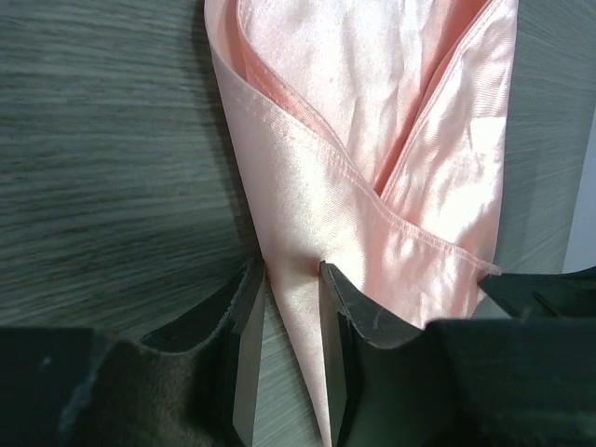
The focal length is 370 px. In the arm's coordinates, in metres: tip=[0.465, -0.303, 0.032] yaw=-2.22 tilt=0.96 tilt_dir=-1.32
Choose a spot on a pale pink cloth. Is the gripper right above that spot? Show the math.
Pale pink cloth: pixel (365, 106)
Where the gripper would land: (287, 269)
Error right in the picture: about 0.052 m
Error up in the picture: about 0.070 m
Picture right, in the arm's axes = (cos(yaw), sin(yaw)) = (cos(-2.22), sin(-2.22)) = (-0.605, -0.797)
Picture up, in the arm's axes = (-sin(yaw), cos(yaw)) = (0.797, -0.605)
Move = error right * picture right + error up * picture up = 0.052 * (-0.605, -0.797) + 0.070 * (0.797, -0.605) = (0.024, -0.084) m
Goal = tip + move = (0.465, -0.303) + (0.024, -0.084) = (0.489, -0.387) m
Length of the move = sqrt(0.024^2 + (-0.084)^2) = 0.087 m
Lined up (within 0.02 m)? 0.087 >= 0.02, so no
